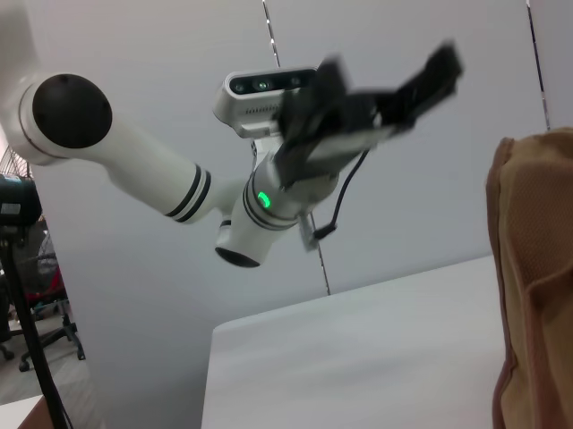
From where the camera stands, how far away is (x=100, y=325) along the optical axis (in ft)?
2.753

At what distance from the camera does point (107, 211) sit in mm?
826

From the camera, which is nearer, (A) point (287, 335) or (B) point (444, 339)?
(B) point (444, 339)

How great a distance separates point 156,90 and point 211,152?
0.403ft

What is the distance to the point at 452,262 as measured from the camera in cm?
88.3

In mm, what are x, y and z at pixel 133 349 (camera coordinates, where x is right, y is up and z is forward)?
(-246, -209, 847)

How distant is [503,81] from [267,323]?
1.781 ft

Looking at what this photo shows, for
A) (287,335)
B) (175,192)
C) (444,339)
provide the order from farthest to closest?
(287,335), (444,339), (175,192)

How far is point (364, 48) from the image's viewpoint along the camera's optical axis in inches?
33.75

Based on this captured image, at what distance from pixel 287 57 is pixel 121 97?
0.853 feet

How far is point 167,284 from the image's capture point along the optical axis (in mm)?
845

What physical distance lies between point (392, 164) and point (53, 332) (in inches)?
125.60

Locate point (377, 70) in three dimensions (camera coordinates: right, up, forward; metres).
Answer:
(0.134, 0.231, 0.862)

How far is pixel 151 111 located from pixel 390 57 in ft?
1.254

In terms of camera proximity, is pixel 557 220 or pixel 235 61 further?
pixel 235 61

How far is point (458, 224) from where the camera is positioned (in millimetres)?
885

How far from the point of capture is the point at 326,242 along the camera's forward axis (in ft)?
2.863

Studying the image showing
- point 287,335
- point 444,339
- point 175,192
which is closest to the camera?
point 175,192

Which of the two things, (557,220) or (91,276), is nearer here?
(557,220)

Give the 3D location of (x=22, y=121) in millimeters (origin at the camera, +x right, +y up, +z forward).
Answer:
(-218, 77, 443)

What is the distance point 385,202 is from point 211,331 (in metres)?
0.345

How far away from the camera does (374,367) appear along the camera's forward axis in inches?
22.30

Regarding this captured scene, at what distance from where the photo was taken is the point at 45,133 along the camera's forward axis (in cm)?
43.9
